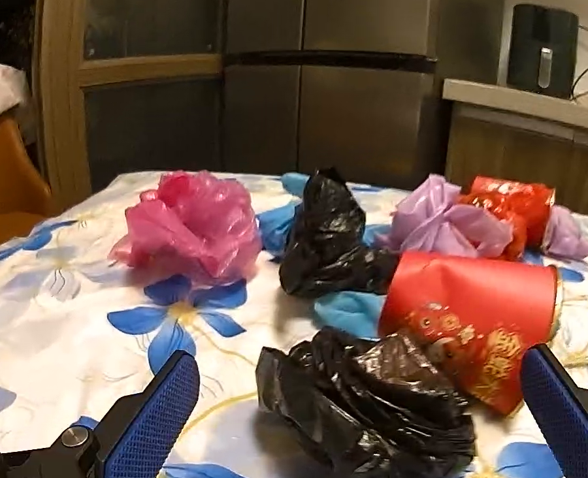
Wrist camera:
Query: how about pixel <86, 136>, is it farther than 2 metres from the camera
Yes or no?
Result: no
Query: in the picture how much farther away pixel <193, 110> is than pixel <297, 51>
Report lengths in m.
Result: 0.278
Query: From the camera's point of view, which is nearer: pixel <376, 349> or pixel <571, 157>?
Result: pixel <376, 349>
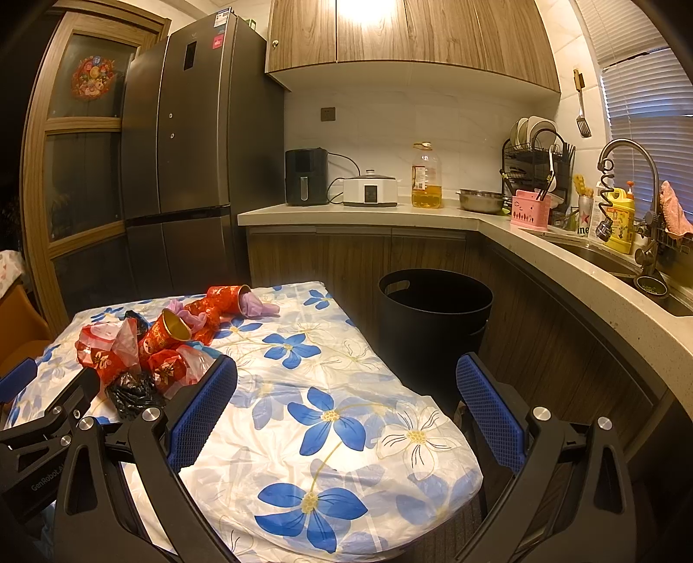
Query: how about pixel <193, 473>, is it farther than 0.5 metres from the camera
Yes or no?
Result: no
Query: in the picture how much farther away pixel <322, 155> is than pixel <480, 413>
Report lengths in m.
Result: 1.188
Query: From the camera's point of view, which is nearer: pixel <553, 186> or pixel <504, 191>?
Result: pixel <553, 186>
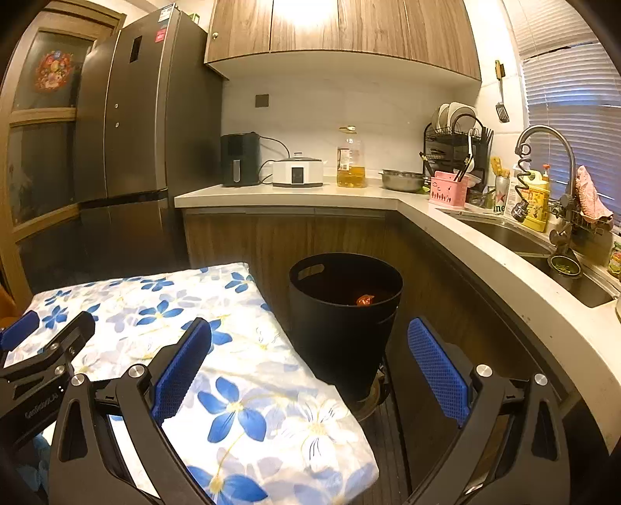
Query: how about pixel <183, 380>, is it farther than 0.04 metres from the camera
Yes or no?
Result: yes
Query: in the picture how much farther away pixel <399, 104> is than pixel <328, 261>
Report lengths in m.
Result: 0.661
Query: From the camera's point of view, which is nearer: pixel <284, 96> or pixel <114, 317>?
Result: pixel <114, 317>
